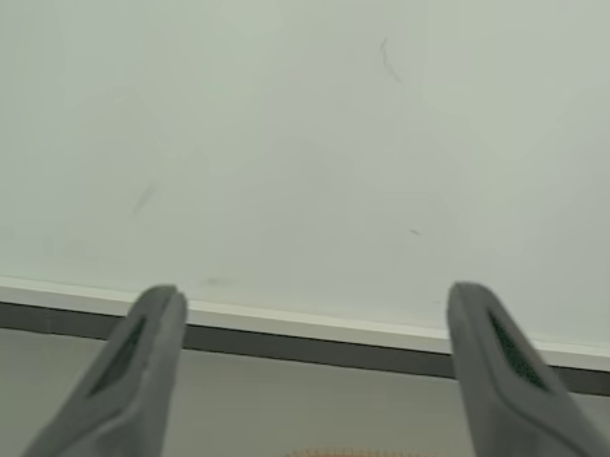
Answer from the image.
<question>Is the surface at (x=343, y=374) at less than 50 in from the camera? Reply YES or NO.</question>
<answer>YES</answer>
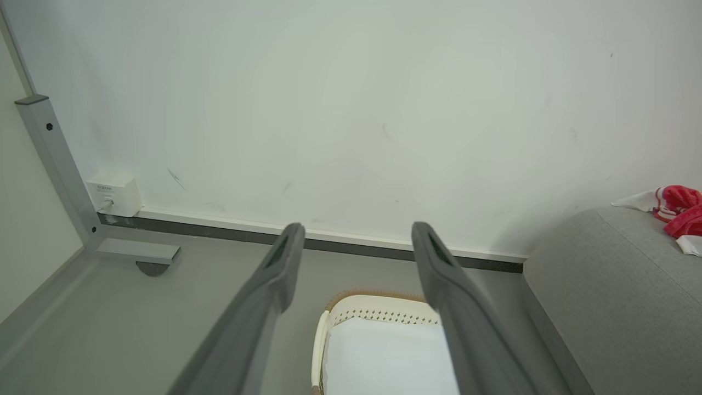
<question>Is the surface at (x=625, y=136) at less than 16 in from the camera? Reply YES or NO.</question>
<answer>NO</answer>
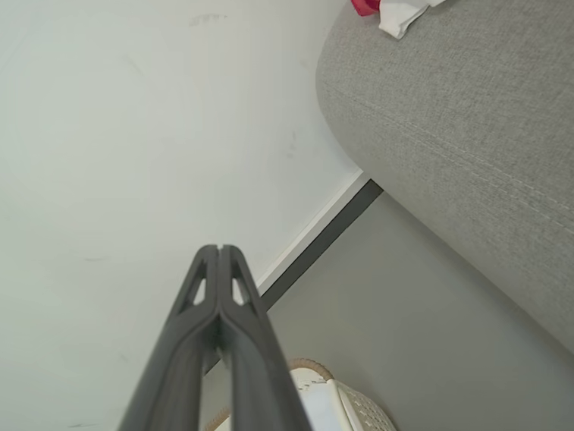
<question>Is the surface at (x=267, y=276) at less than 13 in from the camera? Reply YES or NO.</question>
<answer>NO</answer>
